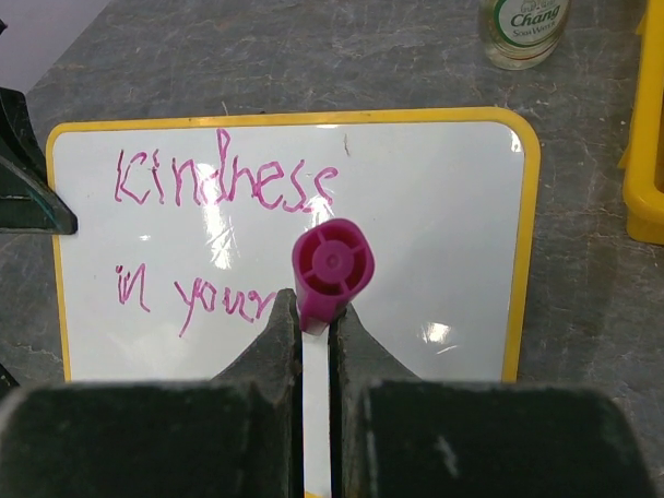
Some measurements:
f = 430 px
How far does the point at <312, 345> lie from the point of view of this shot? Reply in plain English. 22.5 centimeters, roughly.
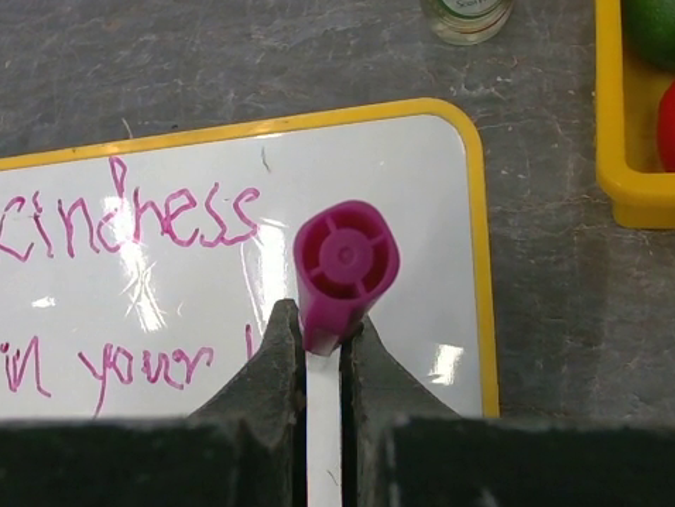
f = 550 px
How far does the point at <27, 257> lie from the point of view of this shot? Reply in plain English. 26.3 centimeters, roughly.
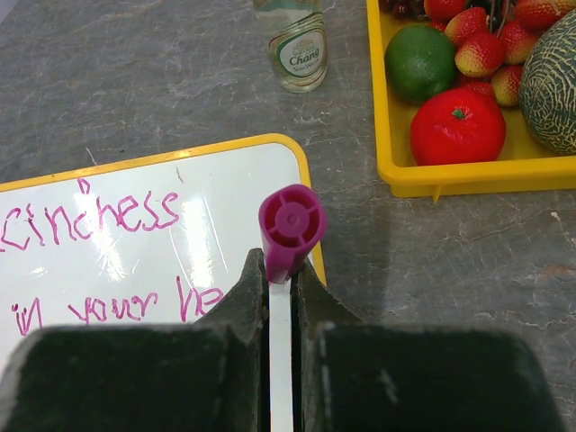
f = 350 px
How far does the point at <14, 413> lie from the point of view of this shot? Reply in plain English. 3.0 centimeters, roughly.
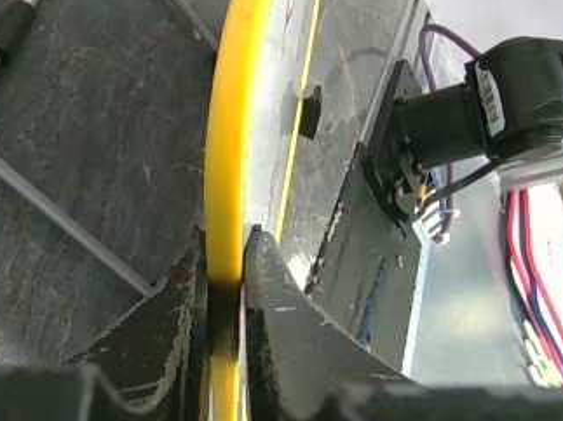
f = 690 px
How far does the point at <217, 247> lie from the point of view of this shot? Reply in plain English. 11.2 centimeters, roughly.
